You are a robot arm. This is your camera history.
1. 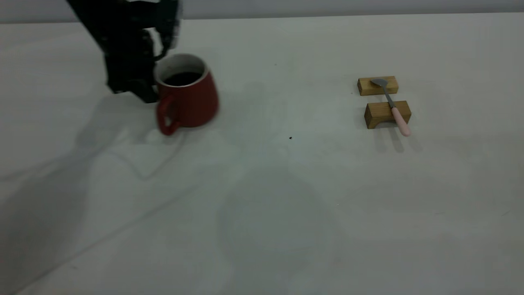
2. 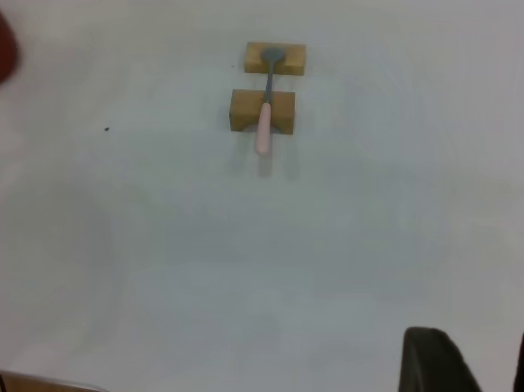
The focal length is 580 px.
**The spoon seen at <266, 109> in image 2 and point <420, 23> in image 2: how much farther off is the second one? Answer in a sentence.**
The additional distance from the camera to point <420, 23> in image 2, beyond the spoon seen at <266, 109> in image 2, is 3.5 inches.

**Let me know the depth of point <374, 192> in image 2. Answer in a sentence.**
Point <374, 192> in image 2 lies at roughly 20.9 inches from the camera.

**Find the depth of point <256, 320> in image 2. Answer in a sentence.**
Relative to the camera, point <256, 320> in image 2 sits at a depth of 18.6 inches.

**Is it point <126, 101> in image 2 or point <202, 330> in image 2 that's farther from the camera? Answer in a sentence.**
Between point <126, 101> in image 2 and point <202, 330> in image 2, the greater distance from the camera belongs to point <126, 101> in image 2.

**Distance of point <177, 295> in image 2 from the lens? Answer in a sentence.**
The depth of point <177, 295> in image 2 is 19.0 inches.

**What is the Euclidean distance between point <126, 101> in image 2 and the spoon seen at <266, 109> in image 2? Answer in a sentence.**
The distance from point <126, 101> in image 2 to the spoon seen at <266, 109> in image 2 is 5.8 inches.

